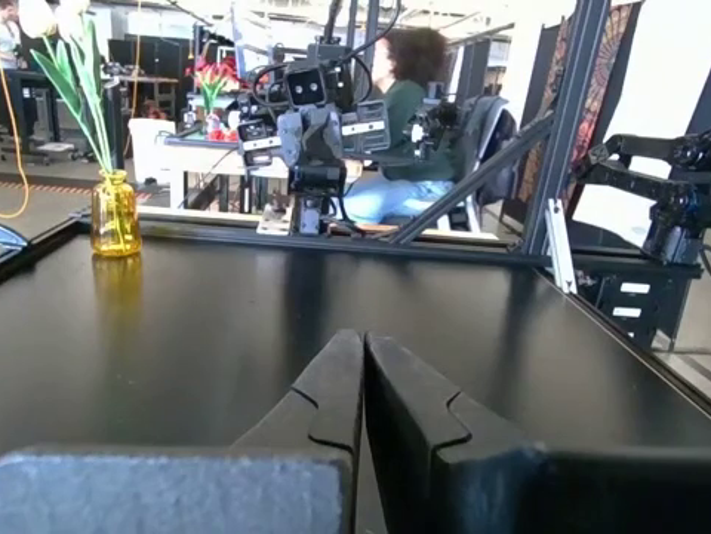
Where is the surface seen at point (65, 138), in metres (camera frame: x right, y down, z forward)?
(-3.341, -1.481, 5.292)

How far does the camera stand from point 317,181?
28.46 inches

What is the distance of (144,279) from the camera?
57.6 centimetres

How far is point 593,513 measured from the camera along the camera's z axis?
1.45 inches

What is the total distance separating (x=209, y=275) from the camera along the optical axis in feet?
1.997

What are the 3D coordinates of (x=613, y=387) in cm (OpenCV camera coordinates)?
(24.1, 11.3, 46.3)

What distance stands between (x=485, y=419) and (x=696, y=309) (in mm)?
3762

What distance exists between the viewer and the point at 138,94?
4838mm

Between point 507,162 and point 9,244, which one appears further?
point 507,162

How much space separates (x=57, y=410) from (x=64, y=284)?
24.8cm

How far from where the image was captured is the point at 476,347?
50.7cm

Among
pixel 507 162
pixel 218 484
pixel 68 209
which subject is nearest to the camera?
pixel 218 484

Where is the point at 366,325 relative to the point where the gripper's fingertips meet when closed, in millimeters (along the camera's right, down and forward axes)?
(9, 44, 417)

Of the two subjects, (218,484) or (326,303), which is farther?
(326,303)

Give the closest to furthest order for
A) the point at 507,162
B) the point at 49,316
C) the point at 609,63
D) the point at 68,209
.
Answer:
the point at 49,316 < the point at 507,162 < the point at 609,63 < the point at 68,209

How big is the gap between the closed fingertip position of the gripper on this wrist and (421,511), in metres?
0.046

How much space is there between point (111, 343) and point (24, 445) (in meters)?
0.138

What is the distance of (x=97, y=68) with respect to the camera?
570 mm

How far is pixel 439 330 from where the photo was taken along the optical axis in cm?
53.5

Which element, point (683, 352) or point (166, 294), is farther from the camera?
point (683, 352)

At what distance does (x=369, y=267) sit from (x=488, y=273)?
17.9 centimetres

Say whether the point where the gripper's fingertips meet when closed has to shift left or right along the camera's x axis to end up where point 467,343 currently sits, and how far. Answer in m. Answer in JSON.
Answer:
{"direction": "right", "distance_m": 0.115}

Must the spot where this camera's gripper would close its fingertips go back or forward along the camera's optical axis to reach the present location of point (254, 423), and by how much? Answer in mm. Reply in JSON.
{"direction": "forward", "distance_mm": 245}

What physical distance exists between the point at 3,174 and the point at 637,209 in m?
5.136

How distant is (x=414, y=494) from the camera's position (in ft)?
0.230

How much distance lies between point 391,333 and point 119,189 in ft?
1.345

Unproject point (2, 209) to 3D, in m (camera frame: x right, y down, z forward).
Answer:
(-2.612, -0.423, 3.348)
